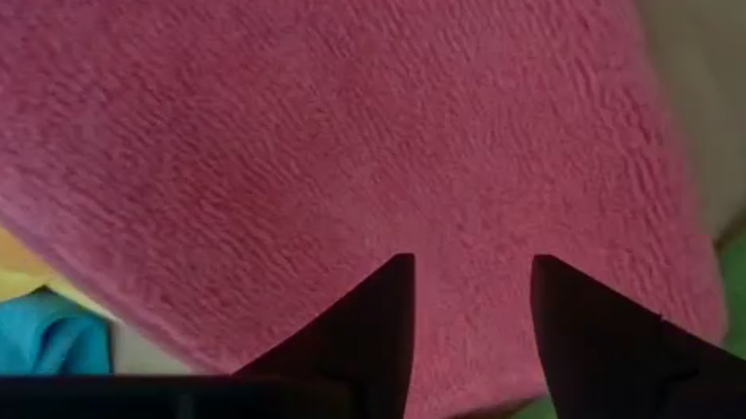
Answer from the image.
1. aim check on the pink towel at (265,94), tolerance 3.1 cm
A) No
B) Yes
A
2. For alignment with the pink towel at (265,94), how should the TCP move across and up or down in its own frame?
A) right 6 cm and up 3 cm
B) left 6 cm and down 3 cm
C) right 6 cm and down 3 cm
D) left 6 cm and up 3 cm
D
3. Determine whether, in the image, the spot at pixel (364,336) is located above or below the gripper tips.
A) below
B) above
A
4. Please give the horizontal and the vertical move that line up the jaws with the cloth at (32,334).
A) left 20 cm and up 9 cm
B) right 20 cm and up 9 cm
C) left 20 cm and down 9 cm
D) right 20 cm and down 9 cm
C
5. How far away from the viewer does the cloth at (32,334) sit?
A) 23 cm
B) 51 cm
A
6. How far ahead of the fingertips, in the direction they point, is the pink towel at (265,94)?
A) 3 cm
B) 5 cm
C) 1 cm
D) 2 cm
B
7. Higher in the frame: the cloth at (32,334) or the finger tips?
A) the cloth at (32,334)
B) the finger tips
B
